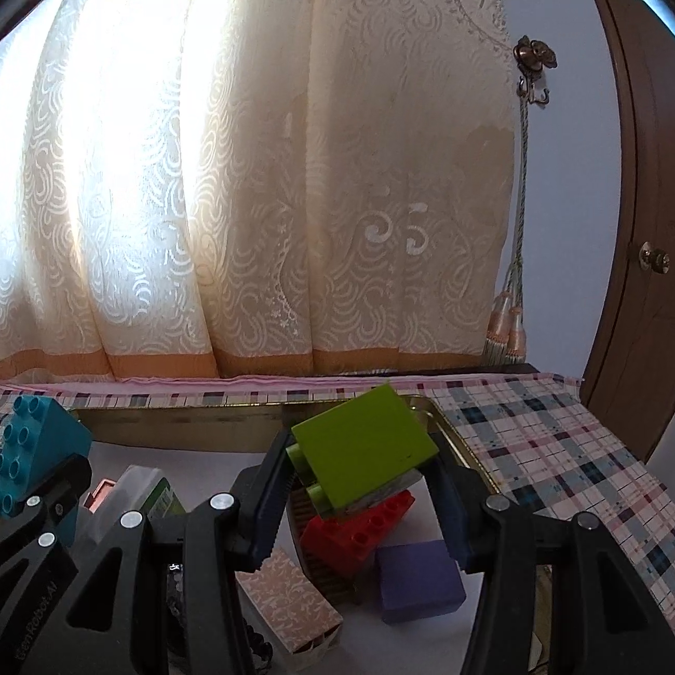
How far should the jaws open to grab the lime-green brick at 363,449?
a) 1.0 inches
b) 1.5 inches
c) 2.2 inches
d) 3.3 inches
b)
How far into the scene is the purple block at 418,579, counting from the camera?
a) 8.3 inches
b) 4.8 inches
b)
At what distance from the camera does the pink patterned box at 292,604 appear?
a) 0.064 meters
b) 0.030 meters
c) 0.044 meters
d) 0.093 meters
d)
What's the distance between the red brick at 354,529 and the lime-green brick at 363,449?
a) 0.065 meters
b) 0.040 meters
a)
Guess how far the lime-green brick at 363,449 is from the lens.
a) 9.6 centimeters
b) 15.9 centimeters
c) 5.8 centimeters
a)
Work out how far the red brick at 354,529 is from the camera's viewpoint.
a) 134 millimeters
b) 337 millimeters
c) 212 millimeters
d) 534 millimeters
a)
